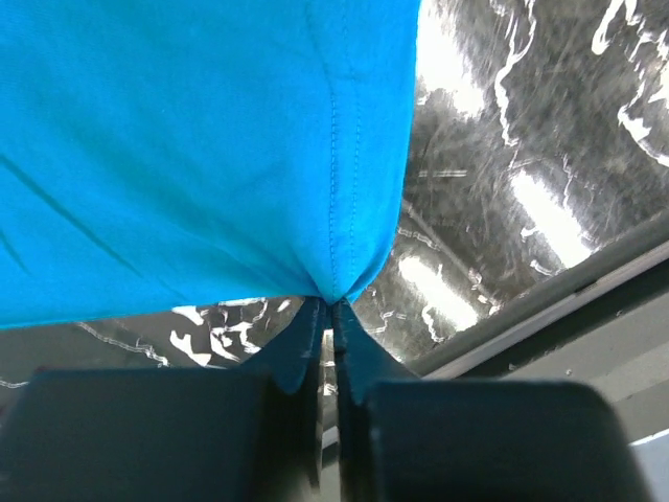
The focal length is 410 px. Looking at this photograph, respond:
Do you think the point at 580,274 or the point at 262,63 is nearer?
the point at 262,63

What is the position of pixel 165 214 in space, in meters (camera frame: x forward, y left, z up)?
(0.124, 0.052, 0.012)

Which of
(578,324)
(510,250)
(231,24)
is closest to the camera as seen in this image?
(231,24)

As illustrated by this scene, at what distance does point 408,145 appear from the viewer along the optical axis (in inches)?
4.61

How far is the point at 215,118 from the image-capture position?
0.357ft

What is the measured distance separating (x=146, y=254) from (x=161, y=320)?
0.03 m

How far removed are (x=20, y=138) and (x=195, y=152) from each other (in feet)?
0.15

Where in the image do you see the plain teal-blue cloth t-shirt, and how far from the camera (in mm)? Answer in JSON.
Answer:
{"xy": [188, 146], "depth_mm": 113}

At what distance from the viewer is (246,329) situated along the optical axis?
0.16 m

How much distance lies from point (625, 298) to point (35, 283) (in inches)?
8.83

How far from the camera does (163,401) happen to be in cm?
3.3

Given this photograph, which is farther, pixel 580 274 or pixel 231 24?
pixel 580 274

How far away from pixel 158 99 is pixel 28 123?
35 mm

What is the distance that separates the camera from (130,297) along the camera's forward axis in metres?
0.14

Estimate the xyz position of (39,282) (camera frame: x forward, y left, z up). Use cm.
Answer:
(13.4, 9.9, -0.9)

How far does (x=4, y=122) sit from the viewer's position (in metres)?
0.10

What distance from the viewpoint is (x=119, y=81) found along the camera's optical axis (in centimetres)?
10.2

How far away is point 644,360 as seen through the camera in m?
0.19
